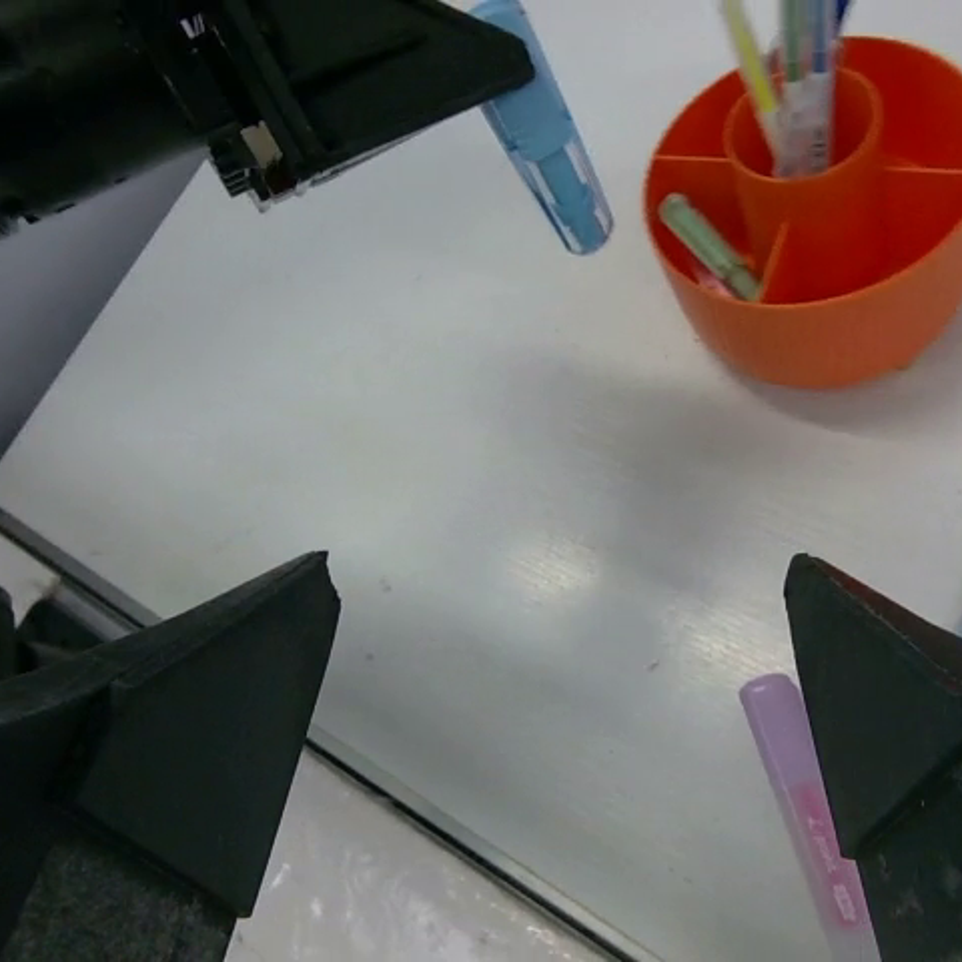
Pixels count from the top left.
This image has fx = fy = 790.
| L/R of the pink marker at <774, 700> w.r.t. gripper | right |
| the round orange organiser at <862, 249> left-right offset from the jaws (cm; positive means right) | 12.5 |
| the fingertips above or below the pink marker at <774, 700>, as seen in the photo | above |
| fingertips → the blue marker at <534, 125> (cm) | 17.5 |
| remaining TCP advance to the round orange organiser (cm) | 21.7 |
